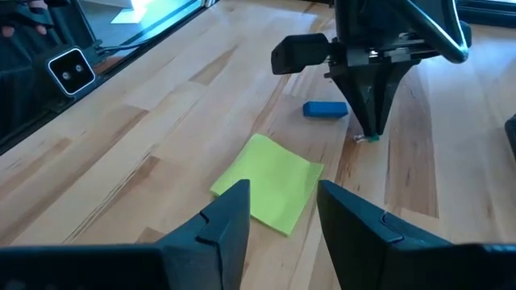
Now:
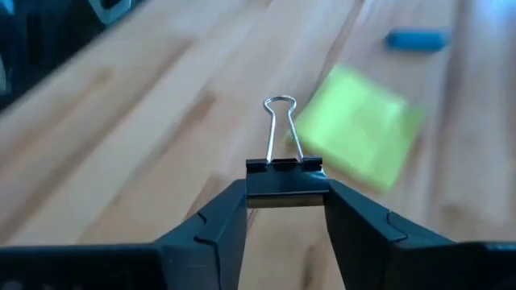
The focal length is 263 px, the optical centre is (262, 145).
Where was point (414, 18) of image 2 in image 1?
[326, 92]
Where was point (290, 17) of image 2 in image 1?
[228, 91]
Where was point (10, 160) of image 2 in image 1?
out of view
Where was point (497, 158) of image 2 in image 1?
[378, 202]
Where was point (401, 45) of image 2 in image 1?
[313, 113]
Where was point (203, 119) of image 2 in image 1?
[145, 180]
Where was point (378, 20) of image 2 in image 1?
[298, 93]
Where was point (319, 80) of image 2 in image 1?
[245, 144]
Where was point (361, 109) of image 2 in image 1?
[274, 167]
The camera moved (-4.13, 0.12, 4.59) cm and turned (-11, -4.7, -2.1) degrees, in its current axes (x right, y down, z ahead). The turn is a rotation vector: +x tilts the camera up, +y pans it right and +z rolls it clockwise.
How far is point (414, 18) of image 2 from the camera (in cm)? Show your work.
Same point in image 1: (326, 92)
Lens distortion: small
Without the rotation = (326, 92) rotated by (11, 4.7, 2.1) degrees = (357, 38)
Parallax in x = 357 - 414 = -57 px
Pixels from centre = 357 - 262 = 95 px
Depth = (focal length * move right - pixels from centre * move ahead) / parallax = (263 * (-4.13) - 95 * 4.59) / (-57) = (-1086.19 - 436.05) / (-57) = -1522.24 / (-57) = 26.7 cm
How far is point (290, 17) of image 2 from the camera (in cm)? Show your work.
Same point in image 1: (228, 91)
Lens distortion: small
Without the rotation = (228, 91) rotated by (11, 4.7, 2.1) degrees = (251, 35)
Parallax in x = 251 - 290 = -39 px
Pixels from centre = 251 - 262 = -11 px
Depth = (focal length * move right - pixels from centre * move ahead) / parallax = (263 * (-4.13) - (-11) * 4.59) / (-39) = (-1086.19 - (-50.49)) / (-39) = -1035.7 / (-39) = 26.6 cm
